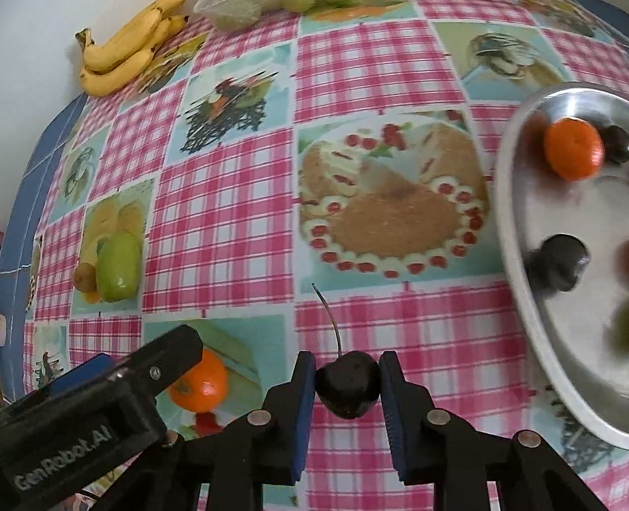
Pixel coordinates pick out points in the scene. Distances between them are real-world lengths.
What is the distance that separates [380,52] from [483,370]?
0.24 m

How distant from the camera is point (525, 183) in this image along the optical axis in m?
0.14

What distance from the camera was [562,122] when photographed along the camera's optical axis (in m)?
0.12

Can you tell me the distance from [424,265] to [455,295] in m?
0.02

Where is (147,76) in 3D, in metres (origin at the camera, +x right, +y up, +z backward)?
(-0.232, 0.246, -0.316)

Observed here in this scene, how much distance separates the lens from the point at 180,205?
212 millimetres

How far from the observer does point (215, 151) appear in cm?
21.7

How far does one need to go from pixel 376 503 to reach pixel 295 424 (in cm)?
9.9

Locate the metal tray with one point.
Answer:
(518,219)

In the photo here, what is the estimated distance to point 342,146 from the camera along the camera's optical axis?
18.6cm

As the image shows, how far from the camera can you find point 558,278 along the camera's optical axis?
0.368 ft

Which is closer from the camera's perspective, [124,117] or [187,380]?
[187,380]

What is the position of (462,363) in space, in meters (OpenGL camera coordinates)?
(0.072, -0.052, -0.129)

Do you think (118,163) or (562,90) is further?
(118,163)

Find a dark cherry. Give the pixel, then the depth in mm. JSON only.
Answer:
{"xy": [347, 385], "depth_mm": 105}

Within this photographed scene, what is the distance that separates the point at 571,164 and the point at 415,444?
165 millimetres

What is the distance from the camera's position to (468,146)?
0.16m

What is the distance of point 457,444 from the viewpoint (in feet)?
0.19

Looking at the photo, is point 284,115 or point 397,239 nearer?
point 397,239
